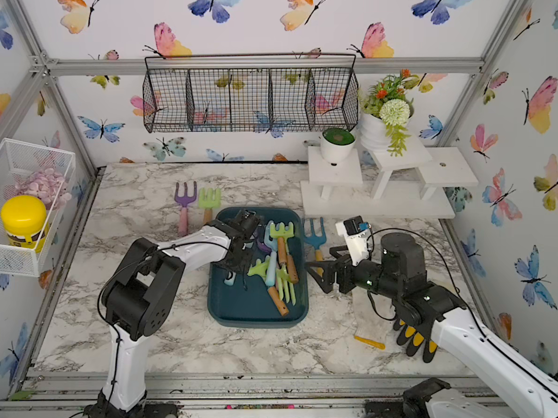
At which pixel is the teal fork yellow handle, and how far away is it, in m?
(319, 240), 1.055 m
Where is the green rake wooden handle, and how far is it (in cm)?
(279, 231), 104.6 cm
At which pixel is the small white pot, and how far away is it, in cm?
(336, 145), 95.7 cm
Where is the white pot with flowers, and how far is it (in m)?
(386, 117), 0.832 m
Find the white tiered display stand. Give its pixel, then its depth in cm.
(410, 183), 119.5 cm
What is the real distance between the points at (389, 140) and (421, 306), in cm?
41.8
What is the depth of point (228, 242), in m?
0.701
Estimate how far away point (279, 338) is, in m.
0.873
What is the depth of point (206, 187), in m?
1.190
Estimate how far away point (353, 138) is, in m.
0.992
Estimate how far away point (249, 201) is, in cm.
115.1
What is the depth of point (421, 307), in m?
0.569
